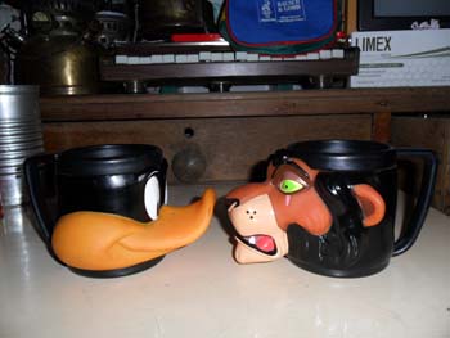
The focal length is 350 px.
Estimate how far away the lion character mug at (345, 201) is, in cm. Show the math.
Edges: (227, 206), (430, 206)
True size ≈ 17.6 cm
Size in the image = 430 - 227 = 203 px
Depth = focal length * true size / size in the image = 350 * 17.6 / 203 = 30.3 cm
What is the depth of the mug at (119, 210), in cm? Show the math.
Edges: (28, 198), (215, 198)
True size ≈ 16.5 cm
Size in the image = 215 - 28 = 187 px
Depth = focal length * true size / size in the image = 350 * 16.5 / 187 = 30.9 cm
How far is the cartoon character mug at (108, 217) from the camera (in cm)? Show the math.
Edges: (28, 197), (215, 197)
True size ≈ 16.5 cm
Size in the image = 215 - 28 = 187 px
Depth = focal length * true size / size in the image = 350 * 16.5 / 187 = 30.9 cm
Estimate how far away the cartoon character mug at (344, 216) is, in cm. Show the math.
Edges: (227, 208), (429, 208)
True size ≈ 17.5 cm
Size in the image = 429 - 227 = 202 px
Depth = focal length * true size / size in the image = 350 * 17.5 / 202 = 30.3 cm
